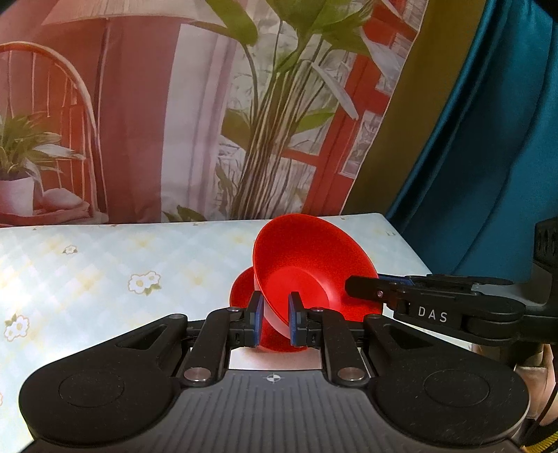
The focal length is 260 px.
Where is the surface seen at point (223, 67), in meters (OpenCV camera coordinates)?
(-0.074, -0.246, 0.322)

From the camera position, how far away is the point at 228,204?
503mm

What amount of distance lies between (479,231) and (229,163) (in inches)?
19.06

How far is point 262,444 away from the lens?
3.8 cm

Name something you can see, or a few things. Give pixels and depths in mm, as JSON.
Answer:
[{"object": "red bowl", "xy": [306, 264], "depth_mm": 233}, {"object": "table", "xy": [104, 264], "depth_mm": 310}, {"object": "teal curtain", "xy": [489, 139], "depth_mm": 385}]

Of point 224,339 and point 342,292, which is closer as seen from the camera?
point 224,339

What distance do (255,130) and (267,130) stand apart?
0.020m

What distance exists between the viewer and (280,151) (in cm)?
44.8

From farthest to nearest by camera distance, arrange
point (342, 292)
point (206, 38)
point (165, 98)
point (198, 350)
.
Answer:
point (165, 98)
point (206, 38)
point (342, 292)
point (198, 350)

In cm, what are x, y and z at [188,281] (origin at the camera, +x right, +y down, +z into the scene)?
(-11.5, 6.2, 33.4)

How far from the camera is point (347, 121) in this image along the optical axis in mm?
442

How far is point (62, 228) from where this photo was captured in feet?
1.095

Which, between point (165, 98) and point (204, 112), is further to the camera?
point (204, 112)

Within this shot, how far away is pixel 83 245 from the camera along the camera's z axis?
0.320m

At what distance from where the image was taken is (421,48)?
36.1 centimetres

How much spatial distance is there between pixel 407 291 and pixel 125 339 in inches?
6.53

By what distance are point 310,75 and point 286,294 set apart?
0.340 m

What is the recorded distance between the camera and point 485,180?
37.9 centimetres
